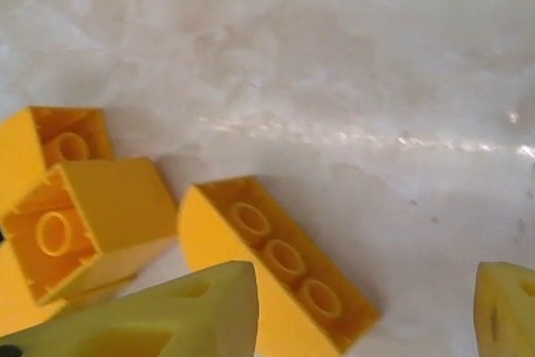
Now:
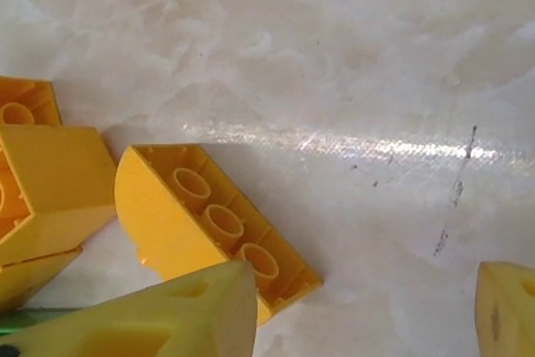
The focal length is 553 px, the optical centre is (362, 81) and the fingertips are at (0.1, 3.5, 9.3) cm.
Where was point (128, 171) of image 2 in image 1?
[190, 210]
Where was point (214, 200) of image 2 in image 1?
[274, 236]
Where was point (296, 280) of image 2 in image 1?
[357, 316]
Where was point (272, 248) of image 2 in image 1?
[332, 284]
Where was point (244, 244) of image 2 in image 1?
[305, 280]
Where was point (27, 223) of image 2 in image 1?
[94, 262]
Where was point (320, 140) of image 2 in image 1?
[376, 175]
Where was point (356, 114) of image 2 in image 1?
[414, 149]
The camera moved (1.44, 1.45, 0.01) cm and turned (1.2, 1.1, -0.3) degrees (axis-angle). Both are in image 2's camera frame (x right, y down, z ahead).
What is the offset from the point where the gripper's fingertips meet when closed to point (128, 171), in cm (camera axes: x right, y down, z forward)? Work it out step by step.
Same point in image 1: (190, 210)
Lens distortion: small
Corrected for the turn = (190, 210) rotated by (-1.2, -1.1, 0.3) degrees = (177, 222)
Shift in y = 222 − 171 = 51 px
Pixels from centre = 222 − 81 = 141 px
Depth = (focal length × move down − pixels from centre × move ahead) ÷ shift = (553 × 1.45 − 141 × 0.01) ÷ 51 = (801.85 − 1.41) ÷ 51 = 800.44 ÷ 51 = 15.7 cm
Right of the camera = (x − centre x) × depth ÷ focal length = (128 − 362) × 15.7 ÷ 553 = -6.6 cm
Down from the camera = (y − centre y) × depth ÷ focal length = (171 − 81) × 15.7 ÷ 553 = 2.6 cm
From the fingertips = (right, down, depth) − fingertips = (-6.6, 2.6, 15.7) − (0.1, 3.5, 9.3) = (-6.7, -0.9, 6.4) cm
Between the fingers? no
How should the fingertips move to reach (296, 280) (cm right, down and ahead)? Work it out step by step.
Same point in image 1: (357, 316)
Lens distortion: small
Corrected for the turn = (357, 316) rotated by (-1.2, -1.1, 0.3) degrees = (345, 330)
Shift in y = 330 − 280 = 50 px
Pixels from centre = 330 − 81 = 249 px
Depth = (focal length × move down − pixels from centre × move ahead) ÷ shift = (553 × 1.45 − 249 × 0.01) ÷ 50 = (801.85 − 2.49) ÷ 50 = 799.36 ÷ 50 = 16.0 cm
Right of the camera = (x − centre x) × depth ÷ focal length = (296 − 362) × 16.0 ÷ 553 = -1.9 cm
Down from the camera = (y − centre y) × depth ÷ focal length = (280 − 81) × 16.0 ÷ 553 = 5.8 cm
From the fingertips = (right, down, depth) − fingertips = (-1.9, 5.8, 16.0) − (0.1, 3.5, 9.3) = (-2.0, 2.3, 6.7) cm
Between the fingers? no
